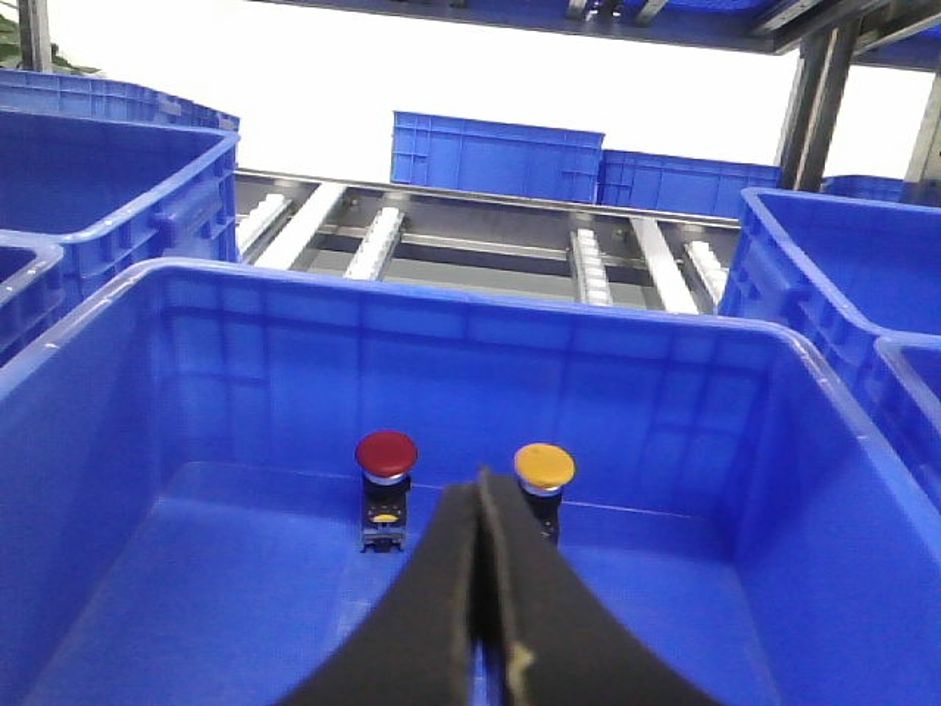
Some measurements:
camera depth of the yellow button at pixel <544, 464> - 437 mm
the yellow button at pixel <544, 464> measured width - 36 mm
